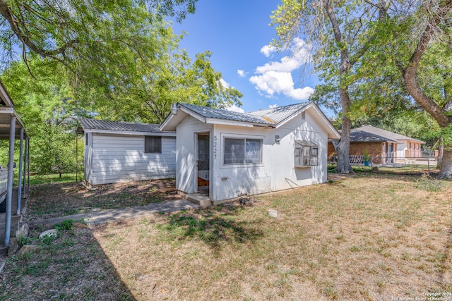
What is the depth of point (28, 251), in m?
3.46
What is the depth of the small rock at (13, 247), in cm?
348.1
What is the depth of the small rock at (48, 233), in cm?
410.5
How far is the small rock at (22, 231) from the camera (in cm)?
402.0
